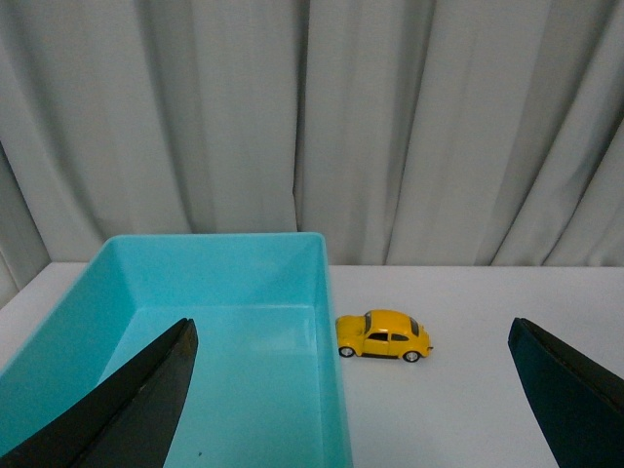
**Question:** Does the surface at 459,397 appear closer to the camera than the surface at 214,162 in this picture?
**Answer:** Yes.

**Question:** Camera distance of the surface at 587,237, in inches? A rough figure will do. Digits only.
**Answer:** 21

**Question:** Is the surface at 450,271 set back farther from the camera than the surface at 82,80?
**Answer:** Yes.

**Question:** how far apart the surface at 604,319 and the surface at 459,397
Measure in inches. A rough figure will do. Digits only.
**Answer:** 10

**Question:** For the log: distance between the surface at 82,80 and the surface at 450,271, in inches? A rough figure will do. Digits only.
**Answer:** 21

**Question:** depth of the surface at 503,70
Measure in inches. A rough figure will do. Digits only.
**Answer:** 16

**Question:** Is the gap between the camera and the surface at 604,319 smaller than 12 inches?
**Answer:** No.

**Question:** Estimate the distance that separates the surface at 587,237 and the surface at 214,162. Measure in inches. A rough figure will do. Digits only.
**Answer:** 20

